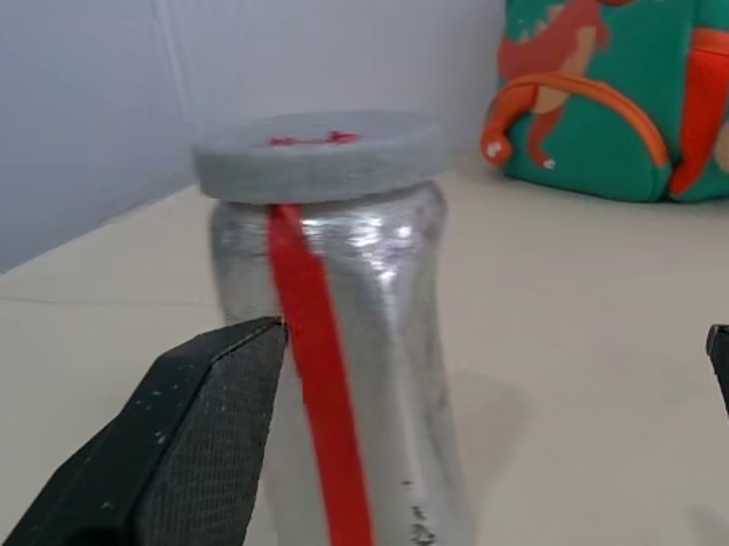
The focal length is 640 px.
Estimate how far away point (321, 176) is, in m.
0.121
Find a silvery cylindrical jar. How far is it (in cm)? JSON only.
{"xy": [330, 213], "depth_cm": 12.3}
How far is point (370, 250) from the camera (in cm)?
12.6
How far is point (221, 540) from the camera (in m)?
0.074
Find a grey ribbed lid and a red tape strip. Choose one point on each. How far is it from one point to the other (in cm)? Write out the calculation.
Grey ribbed lid: pixel (287, 157), depth ≈ 12.0 cm
Red tape strip: pixel (305, 297), depth ≈ 12.5 cm
Gap across the image ≈ 2.7 cm
Depth gap = 12.5 − 12.0 = 0.5 cm
Distance = √(gap across the image² + depth gap²) = √(2.7² + 0.5²) = 2.7 cm
